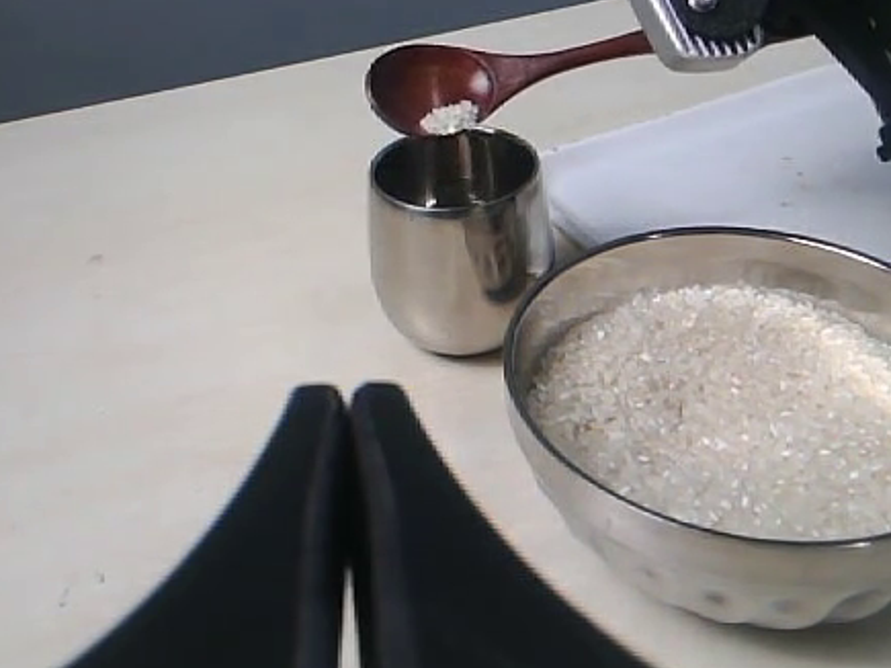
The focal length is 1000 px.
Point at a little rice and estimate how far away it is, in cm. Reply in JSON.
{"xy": [449, 117], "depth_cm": 43.9}
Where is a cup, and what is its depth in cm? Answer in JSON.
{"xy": [457, 246], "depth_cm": 39.4}
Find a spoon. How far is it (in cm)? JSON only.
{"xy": [472, 78], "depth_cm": 45.1}
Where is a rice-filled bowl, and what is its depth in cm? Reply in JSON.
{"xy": [648, 544], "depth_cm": 27.7}
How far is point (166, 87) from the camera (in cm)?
104.8
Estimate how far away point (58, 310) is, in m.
0.504
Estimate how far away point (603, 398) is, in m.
0.355
